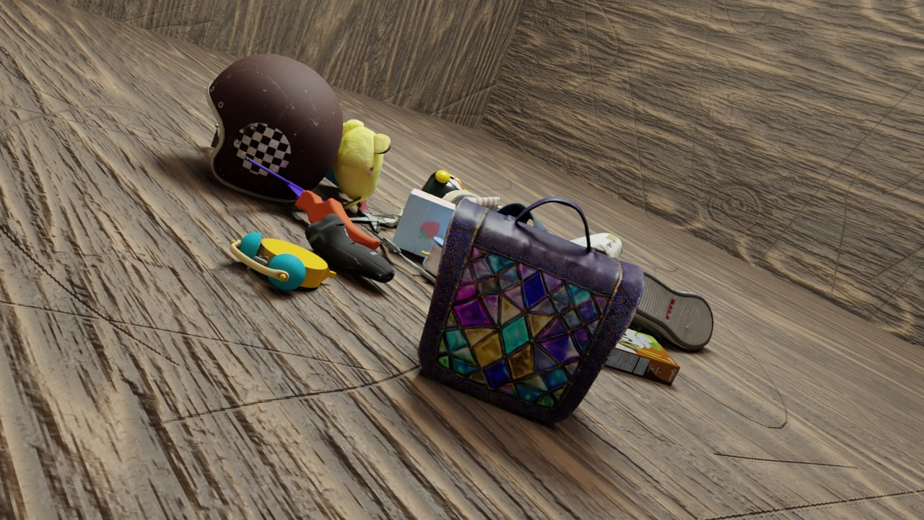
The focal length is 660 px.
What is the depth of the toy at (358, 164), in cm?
120.4
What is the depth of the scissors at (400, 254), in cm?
101.2
